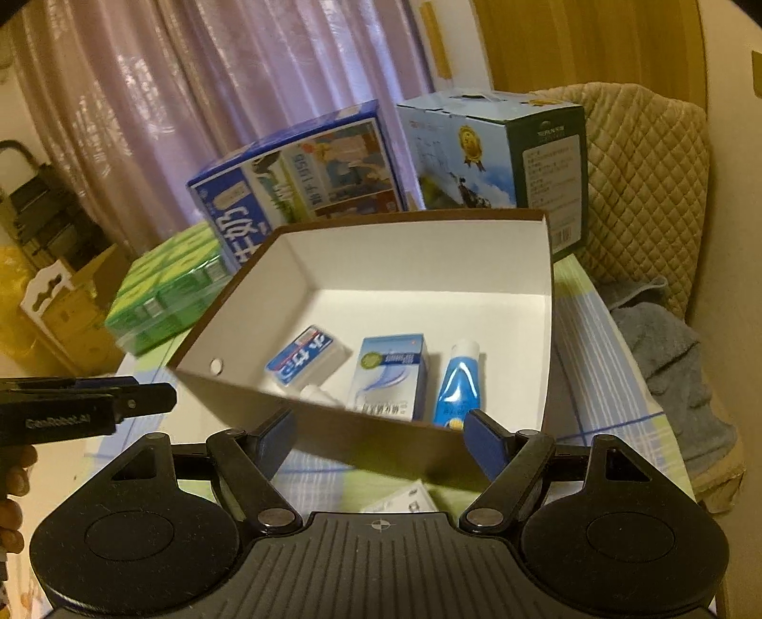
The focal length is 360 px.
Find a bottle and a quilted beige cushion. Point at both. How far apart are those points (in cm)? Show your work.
Bottle: pixel (458, 394), depth ≈ 31.6 cm
Quilted beige cushion: pixel (646, 140), depth ≈ 42.4 cm
Difference in the image plane ≈ 55.2 cm
Depth difference = 42.4 - 31.6 = 10.8 cm
Distance = sqrt(difference in the image plane^2 + depth difference^2) = sqrt(55.2^2 + 10.8^2) = 56.2 cm
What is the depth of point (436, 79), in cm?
101.9
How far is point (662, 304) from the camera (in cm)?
55.7
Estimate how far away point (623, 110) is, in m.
0.40
